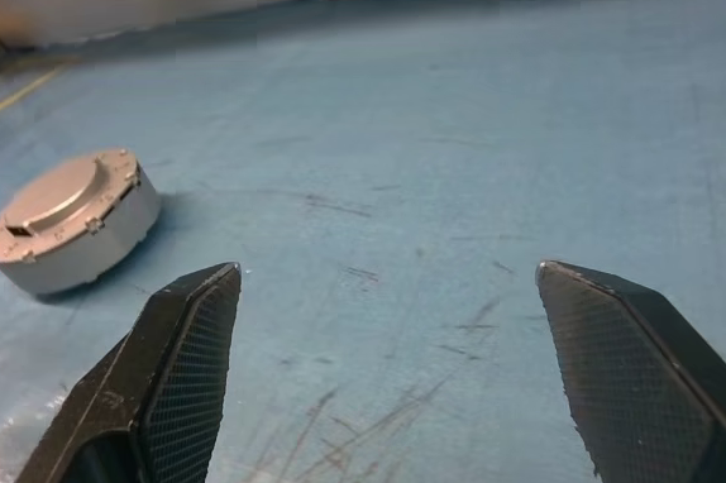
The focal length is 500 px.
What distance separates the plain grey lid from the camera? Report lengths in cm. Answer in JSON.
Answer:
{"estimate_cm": 28.2}
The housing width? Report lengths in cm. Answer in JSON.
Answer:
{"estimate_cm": 9.3}
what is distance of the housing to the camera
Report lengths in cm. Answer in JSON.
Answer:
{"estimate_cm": 27.1}
